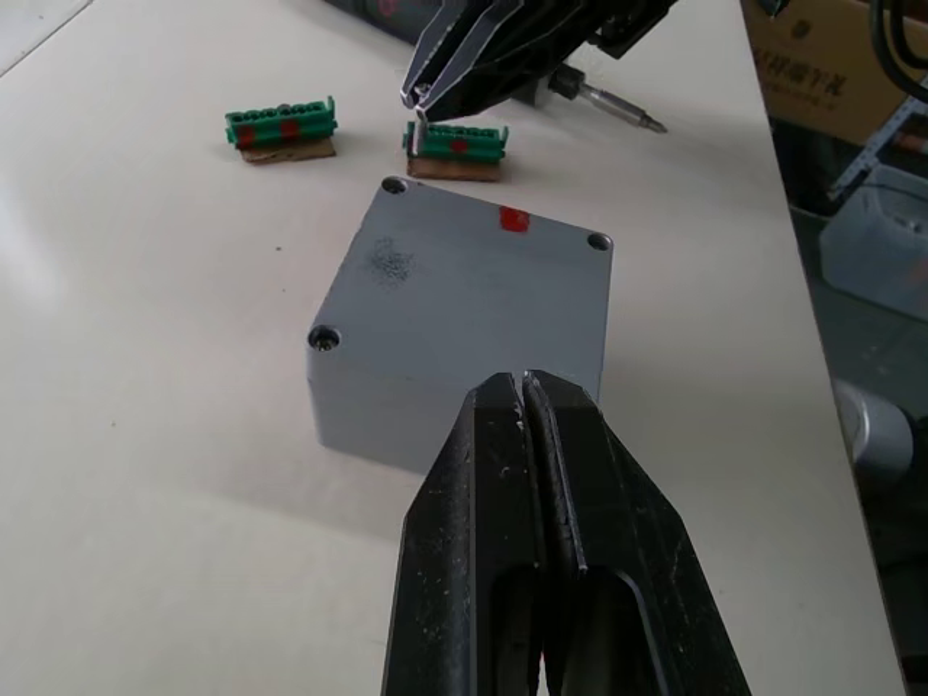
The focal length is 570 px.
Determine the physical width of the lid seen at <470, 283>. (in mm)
78 millimetres

